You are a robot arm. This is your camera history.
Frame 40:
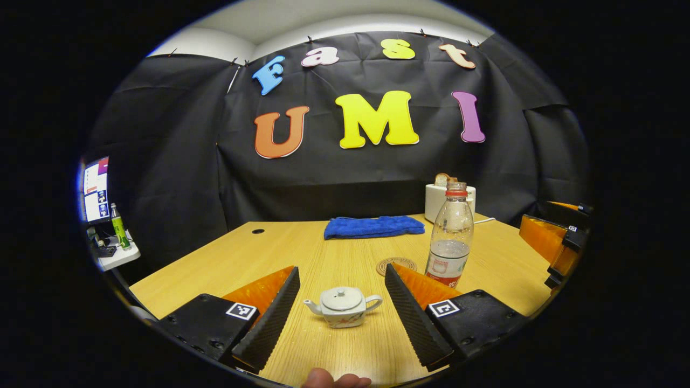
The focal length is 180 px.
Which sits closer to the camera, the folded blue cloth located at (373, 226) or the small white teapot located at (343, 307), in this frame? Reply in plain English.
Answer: Comparing the folded blue cloth located at (373, 226) and the small white teapot located at (343, 307), the smaller distance from the camera belongs to the small white teapot.
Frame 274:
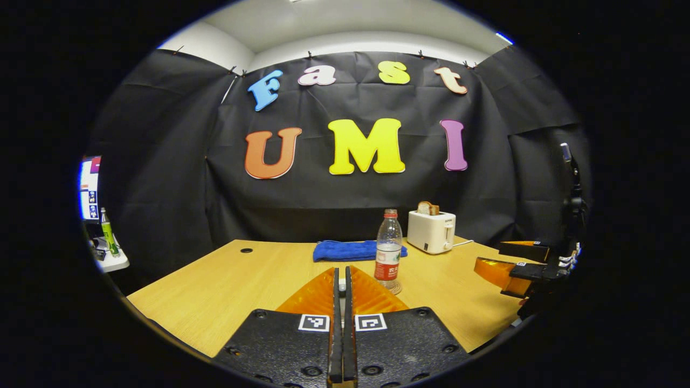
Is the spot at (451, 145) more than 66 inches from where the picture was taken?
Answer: No
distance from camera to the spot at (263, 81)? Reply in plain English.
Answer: Along the camera's viewing axis, the spot at (263, 81) is 31.4 inches out.
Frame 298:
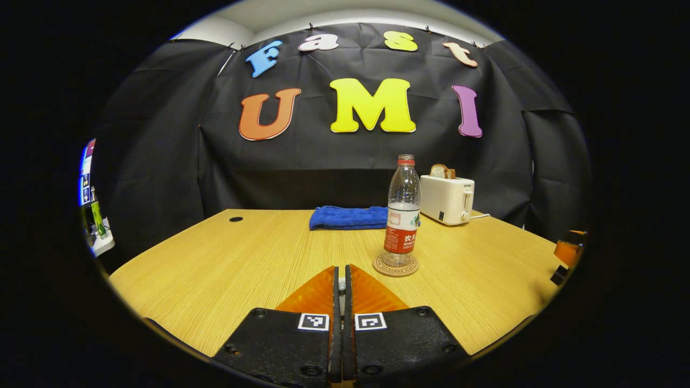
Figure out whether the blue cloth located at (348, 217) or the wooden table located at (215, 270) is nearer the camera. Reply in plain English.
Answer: Measured from the camera, the closer of the wooden table located at (215, 270) and the blue cloth located at (348, 217) is the wooden table.
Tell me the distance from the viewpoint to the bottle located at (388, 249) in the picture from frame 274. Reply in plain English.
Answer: Seen from the camera, the bottle located at (388, 249) in the picture from frame 274 lies at a depth of 13.1 inches.
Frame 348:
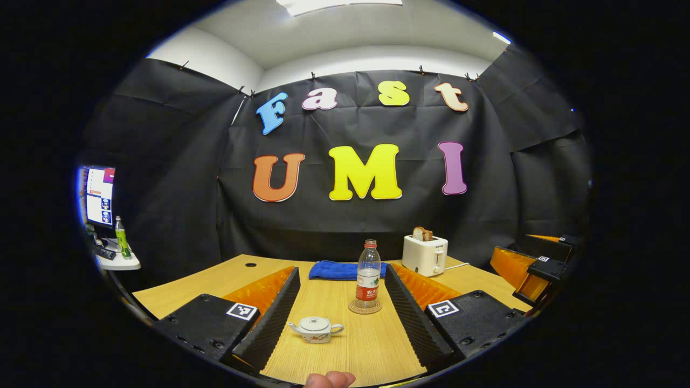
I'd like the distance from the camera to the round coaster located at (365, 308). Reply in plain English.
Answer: The distance between the lens and the round coaster located at (365, 308) is 14.0 inches.
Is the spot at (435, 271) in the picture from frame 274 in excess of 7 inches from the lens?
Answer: Yes
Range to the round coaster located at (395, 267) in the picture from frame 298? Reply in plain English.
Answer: The scene depth at the round coaster located at (395, 267) in the picture from frame 298 is 10.8 inches.
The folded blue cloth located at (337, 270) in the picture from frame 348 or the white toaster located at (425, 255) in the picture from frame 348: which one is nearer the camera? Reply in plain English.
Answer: The folded blue cloth located at (337, 270) in the picture from frame 348 and the white toaster located at (425, 255) in the picture from frame 348 differ in depth, and the closer of them is the white toaster.
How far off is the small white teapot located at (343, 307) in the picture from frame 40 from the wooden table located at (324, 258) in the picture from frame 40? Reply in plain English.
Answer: A straight line from the wooden table located at (324, 258) in the picture from frame 40 to the small white teapot located at (343, 307) in the picture from frame 40 would be 9.8 inches long.
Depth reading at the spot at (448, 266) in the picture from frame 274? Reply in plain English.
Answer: From the lens, the spot at (448, 266) in the picture from frame 274 is about 16.7 inches away.
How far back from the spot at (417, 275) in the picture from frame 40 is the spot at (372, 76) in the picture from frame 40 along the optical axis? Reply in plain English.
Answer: Measured from the camera, the spot at (372, 76) in the picture from frame 40 sits behind the spot at (417, 275) in the picture from frame 40 by 20.7 inches.
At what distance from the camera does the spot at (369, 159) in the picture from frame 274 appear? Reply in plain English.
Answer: The estimated depth of the spot at (369, 159) in the picture from frame 274 from the camera is 29.1 inches.
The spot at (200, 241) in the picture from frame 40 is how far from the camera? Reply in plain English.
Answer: The estimated depth of the spot at (200, 241) in the picture from frame 40 from the camera is 24.0 inches.
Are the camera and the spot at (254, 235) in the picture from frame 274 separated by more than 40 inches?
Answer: No
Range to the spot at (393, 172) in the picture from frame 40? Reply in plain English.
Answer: From where the picture was taken, the spot at (393, 172) in the picture from frame 40 is about 26.4 inches away.
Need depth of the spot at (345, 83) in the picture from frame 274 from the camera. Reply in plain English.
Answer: Looking through the camera, the spot at (345, 83) in the picture from frame 274 is about 30.0 inches away.
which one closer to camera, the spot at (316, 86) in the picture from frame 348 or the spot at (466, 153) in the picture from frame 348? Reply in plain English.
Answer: The nearer to the camera, of the spot at (316, 86) in the picture from frame 348 and the spot at (466, 153) in the picture from frame 348, is the spot at (466, 153) in the picture from frame 348.
